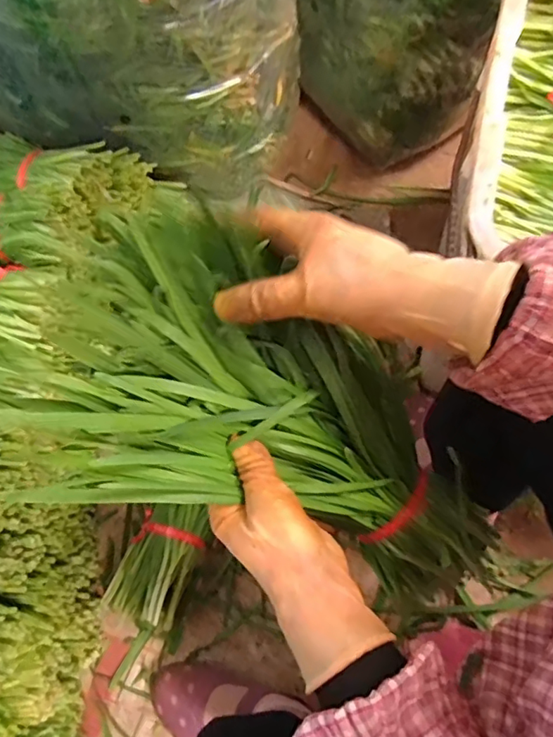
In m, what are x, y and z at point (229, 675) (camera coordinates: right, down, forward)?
(-0.059, 0.388, 0.652)

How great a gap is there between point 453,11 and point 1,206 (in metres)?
0.621

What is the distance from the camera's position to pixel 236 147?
2.824 ft

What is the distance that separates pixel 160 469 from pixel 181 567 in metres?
0.365

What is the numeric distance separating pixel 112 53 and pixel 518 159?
479 millimetres

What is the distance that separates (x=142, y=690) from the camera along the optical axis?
2.175 feet

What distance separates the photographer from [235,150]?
2.841ft

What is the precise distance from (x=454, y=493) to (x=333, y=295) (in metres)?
0.234

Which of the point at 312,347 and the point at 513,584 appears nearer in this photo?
the point at 312,347

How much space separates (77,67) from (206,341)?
0.519 metres

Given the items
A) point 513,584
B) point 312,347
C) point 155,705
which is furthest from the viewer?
point 513,584

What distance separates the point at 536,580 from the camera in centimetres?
72.6

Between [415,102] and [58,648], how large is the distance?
876 millimetres

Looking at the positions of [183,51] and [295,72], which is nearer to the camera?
[183,51]

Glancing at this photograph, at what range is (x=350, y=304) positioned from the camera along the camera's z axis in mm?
332

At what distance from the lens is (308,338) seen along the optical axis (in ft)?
1.256

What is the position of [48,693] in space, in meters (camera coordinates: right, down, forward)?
(-0.248, 0.355, 0.557)

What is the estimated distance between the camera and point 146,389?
1.150 ft

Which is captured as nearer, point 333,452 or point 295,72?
point 333,452

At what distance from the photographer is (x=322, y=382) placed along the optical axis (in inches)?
15.39

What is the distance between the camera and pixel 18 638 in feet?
1.809

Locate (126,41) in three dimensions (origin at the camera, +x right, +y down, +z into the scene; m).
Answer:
(-0.173, -0.366, 0.675)

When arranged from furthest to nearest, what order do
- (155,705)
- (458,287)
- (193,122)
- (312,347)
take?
(193,122) > (155,705) > (312,347) > (458,287)
